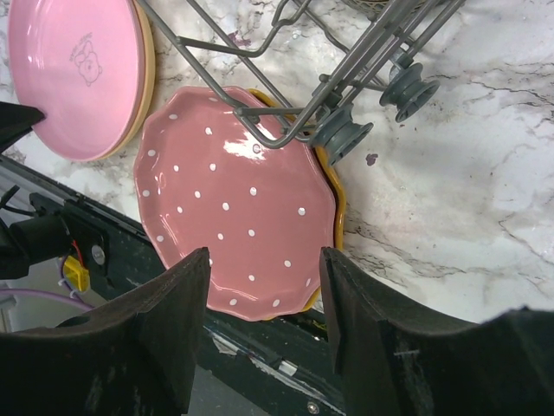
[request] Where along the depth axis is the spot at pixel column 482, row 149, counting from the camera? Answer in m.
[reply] That's 0.203 m.
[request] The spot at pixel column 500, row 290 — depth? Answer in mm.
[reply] I'd estimate 216 mm.
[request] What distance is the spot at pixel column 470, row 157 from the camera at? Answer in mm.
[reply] Around 207 mm.
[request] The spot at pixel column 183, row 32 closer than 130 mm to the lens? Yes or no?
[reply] No.
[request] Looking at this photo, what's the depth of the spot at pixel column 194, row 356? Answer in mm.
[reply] The spot at pixel column 194, row 356 sits about 123 mm away.
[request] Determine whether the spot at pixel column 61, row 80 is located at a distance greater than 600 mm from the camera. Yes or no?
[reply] No.
